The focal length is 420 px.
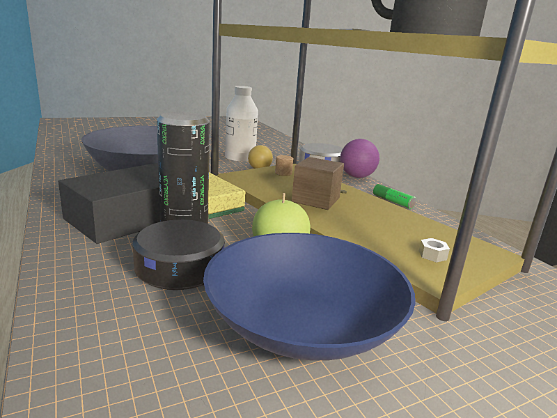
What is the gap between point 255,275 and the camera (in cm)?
38.4

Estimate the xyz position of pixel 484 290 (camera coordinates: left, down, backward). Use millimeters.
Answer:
(-201, 80, -413)

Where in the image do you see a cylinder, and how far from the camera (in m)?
[284, 165], 0.659 m

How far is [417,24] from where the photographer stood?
395 millimetres

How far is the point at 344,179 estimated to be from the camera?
2.375 ft

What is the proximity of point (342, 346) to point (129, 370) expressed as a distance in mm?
145

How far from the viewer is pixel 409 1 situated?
0.397 metres

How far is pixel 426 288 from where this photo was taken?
1.263ft

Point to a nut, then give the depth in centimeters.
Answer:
[434, 250], 43.1 centimeters

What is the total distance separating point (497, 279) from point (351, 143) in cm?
35.3

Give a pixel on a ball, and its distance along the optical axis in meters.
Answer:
[360, 158], 0.697 meters

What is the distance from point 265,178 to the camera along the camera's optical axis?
0.647 metres

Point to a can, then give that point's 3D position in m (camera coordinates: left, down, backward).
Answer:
[183,166], at (0.096, -0.043, -0.429)

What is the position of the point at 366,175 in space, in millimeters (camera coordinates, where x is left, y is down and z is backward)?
(-149, -57, -718)

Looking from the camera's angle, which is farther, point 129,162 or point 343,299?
point 129,162

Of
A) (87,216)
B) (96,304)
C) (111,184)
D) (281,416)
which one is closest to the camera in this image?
(281,416)

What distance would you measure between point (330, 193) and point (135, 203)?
0.767 feet

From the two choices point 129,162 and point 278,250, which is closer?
point 278,250

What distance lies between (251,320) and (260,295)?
35 mm

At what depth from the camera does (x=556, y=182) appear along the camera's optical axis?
0.420 metres

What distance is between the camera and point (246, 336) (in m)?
0.282
